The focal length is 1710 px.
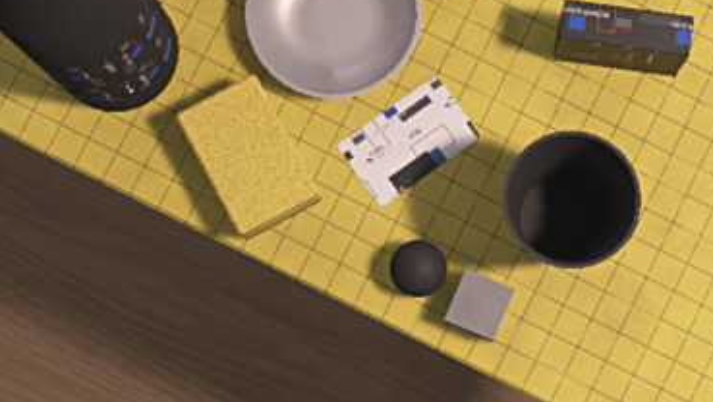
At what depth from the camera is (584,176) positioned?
1174mm

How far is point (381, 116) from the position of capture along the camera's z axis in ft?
3.962

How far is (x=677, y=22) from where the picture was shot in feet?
3.721

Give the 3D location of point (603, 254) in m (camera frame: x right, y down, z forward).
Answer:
(0.159, 0.034, 1.093)

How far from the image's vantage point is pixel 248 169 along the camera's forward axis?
1167 millimetres

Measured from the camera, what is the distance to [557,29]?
1.202m

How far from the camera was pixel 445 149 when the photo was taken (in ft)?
3.946

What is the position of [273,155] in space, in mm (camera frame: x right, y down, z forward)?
(-56, -31, 1167)

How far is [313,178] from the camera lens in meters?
1.205

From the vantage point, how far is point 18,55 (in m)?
1.226
